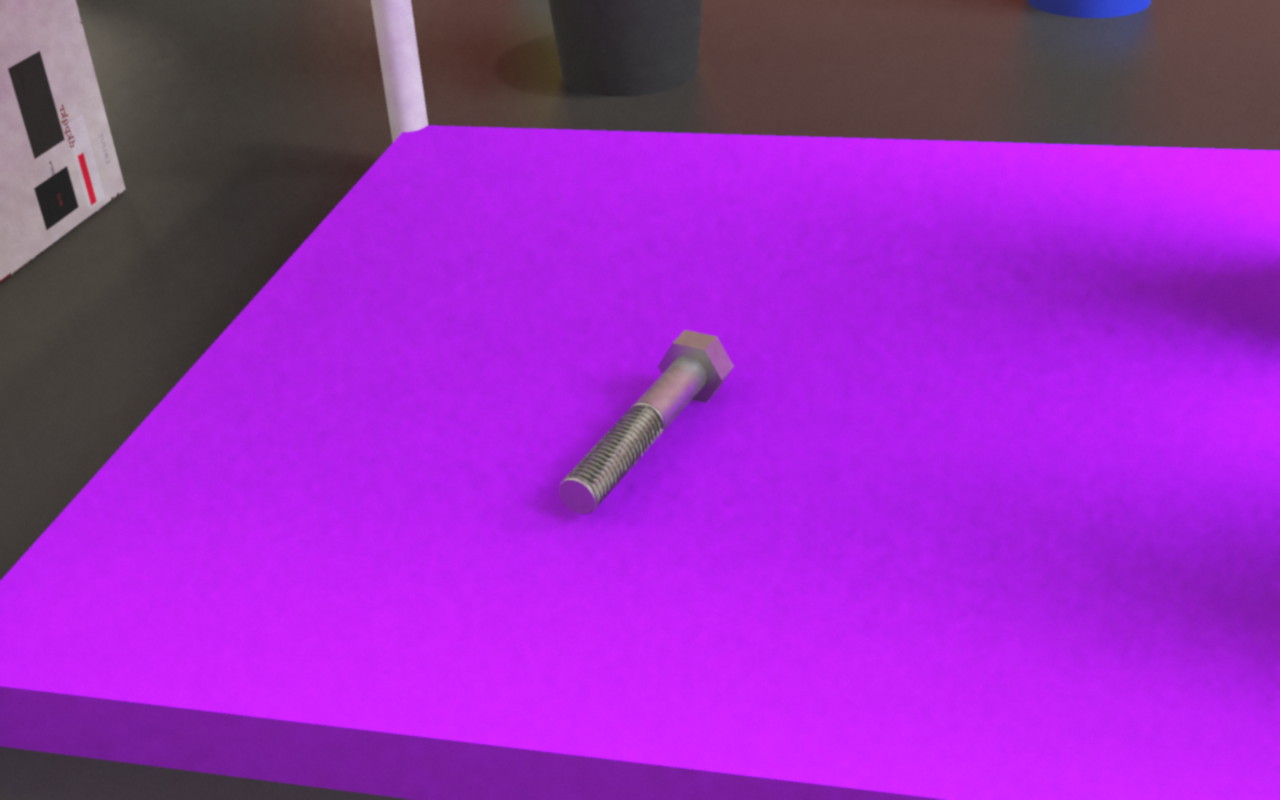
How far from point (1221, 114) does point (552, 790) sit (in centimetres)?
32.9

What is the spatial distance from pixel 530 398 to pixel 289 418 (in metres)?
0.050

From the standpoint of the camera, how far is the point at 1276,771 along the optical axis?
8.10 inches

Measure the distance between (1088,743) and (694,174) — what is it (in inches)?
8.58

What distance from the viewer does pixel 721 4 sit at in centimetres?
56.4

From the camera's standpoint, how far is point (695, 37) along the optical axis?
488mm

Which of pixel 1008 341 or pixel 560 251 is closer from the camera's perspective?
pixel 1008 341

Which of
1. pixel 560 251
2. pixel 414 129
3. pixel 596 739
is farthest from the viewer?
pixel 414 129

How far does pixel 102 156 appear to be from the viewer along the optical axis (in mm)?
427

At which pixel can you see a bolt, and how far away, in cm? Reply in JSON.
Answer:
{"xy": [648, 418], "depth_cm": 27.5}

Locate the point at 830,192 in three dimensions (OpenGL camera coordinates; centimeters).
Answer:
(5.0, 5.4, -37.8)

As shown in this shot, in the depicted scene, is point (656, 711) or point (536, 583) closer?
point (656, 711)

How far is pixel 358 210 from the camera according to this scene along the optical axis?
0.385 metres

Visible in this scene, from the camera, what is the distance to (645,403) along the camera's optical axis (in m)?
0.278

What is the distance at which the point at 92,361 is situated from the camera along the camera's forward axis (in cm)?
35.3

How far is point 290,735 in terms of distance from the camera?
227 millimetres

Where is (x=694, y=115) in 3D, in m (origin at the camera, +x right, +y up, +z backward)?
(0.018, 0.091, -0.468)

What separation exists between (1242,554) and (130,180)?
1.117 ft
